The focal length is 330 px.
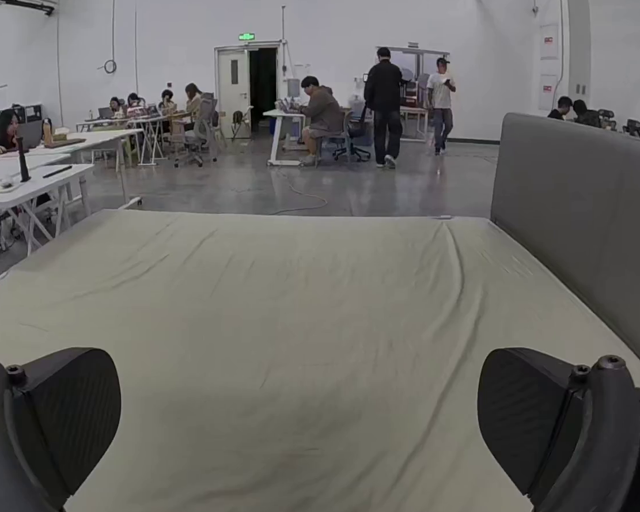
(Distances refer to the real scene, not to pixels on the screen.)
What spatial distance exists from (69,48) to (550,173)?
9.67 meters

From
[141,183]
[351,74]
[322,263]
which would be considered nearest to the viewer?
[322,263]

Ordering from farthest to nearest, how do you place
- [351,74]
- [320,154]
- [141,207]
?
1. [351,74]
2. [320,154]
3. [141,207]

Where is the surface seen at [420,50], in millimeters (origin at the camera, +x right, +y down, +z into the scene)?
(2277, -4301, 5897)

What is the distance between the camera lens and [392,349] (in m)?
0.73

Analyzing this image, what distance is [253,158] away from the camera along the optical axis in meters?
5.01

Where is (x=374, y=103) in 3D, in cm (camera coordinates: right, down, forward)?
(82.4, -216.6, 434.2)

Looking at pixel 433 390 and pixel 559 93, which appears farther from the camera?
pixel 559 93

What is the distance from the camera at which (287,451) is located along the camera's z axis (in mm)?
508

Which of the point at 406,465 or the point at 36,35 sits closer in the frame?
the point at 406,465

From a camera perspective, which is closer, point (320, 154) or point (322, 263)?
point (322, 263)

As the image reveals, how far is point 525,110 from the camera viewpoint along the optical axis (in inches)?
253.74

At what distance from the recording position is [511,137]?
1.17 m

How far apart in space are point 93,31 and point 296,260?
8.63m

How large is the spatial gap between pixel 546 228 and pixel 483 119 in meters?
7.01

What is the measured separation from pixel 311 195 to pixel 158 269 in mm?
2584

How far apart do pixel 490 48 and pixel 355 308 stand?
7.83 metres

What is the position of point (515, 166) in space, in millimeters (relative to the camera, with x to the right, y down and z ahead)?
(821, -336, 1176)

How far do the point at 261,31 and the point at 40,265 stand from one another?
22.032 ft

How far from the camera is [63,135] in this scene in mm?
2132

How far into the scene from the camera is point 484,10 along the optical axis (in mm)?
5366

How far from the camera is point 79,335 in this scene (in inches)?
26.89

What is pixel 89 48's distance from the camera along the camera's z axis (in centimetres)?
550.2
